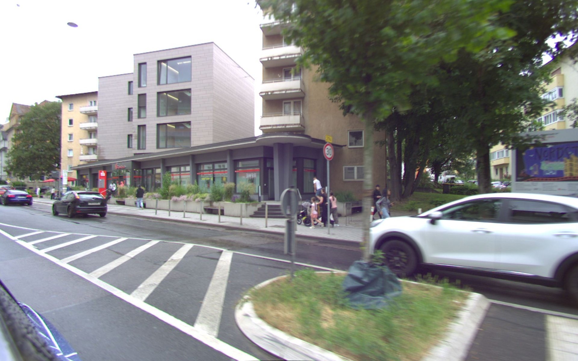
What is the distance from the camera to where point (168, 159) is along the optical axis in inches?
1155

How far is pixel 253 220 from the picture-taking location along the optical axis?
593 inches

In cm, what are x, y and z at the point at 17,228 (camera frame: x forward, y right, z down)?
(1166, -1037, 184)

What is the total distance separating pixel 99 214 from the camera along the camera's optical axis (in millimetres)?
16061

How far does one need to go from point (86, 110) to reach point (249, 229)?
5314 centimetres

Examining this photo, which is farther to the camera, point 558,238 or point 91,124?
point 91,124

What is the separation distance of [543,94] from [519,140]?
1688 mm

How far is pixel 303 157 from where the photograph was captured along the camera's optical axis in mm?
21569

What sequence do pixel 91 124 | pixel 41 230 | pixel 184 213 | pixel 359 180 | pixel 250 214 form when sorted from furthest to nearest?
pixel 91 124 → pixel 359 180 → pixel 184 213 → pixel 250 214 → pixel 41 230

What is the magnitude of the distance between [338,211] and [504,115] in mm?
6458

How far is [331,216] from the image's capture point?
12.0 m

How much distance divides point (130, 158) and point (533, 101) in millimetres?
36408

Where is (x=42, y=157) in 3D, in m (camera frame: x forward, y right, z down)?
(54.04, -43.48, -3.79)

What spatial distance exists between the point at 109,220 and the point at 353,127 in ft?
57.4

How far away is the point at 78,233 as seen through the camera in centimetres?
1041

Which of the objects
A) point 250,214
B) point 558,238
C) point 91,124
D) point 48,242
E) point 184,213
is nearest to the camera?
point 558,238

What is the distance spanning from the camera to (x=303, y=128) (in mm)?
24086

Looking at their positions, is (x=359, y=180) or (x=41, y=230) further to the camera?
(x=359, y=180)

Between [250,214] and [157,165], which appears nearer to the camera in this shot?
[250,214]

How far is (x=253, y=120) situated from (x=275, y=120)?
19103 mm

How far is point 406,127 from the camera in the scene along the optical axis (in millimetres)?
21397

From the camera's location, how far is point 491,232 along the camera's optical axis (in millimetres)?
4505

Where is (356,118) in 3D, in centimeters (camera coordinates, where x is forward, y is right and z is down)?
(2338, 563, -465)
